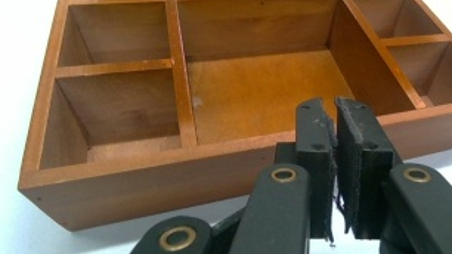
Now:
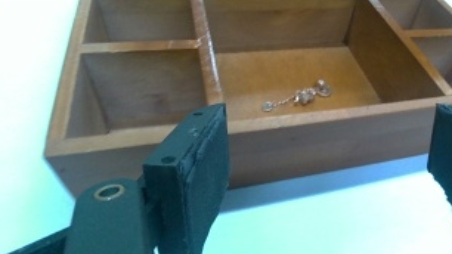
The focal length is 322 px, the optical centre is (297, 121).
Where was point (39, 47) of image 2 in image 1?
[20, 60]
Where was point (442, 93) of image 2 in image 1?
[413, 107]
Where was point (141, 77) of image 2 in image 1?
[117, 96]
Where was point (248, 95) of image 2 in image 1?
[228, 105]
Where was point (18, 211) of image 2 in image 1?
[3, 231]
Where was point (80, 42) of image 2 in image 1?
[55, 65]
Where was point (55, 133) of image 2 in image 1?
[29, 164]
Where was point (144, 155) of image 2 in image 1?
[117, 181]
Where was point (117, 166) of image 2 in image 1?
[92, 191]
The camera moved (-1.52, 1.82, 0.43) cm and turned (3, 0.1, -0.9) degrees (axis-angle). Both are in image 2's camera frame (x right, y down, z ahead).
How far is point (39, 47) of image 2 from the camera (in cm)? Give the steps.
Match in image 1: (20, 60)
Lens distortion: small
Corrected for the turn = (20, 60) rotated by (-3, -0.1, 0.9) degrees = (22, 73)
Parallax in y = 73 - 47 = 26 px
Pixels from centre = 73 - 121 = -48 px
Depth = (focal length · move down - pixels from centre · move ahead) / parallax = (322 · 1.82 - (-48) · 0.43) / 26 = (586.04 - (-20.64)) / 26 = 606.68 / 26 = 23.3 cm
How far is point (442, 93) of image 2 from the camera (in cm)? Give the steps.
Match in image 1: (413, 107)
Lens distortion: small
Corrected for the turn = (413, 107) rotated by (-3, -0.1, 0.9) degrees = (412, 126)
Parallax in y = 126 - 93 = 33 px
Pixels from centre = 126 - 121 = 5 px
Depth = (focal length · move down - pixels from centre · move ahead) / parallax = (322 · 1.82 - 5 · 0.43) / 33 = (586.04 - 2.15) / 33 = 583.89 / 33 = 17.7 cm
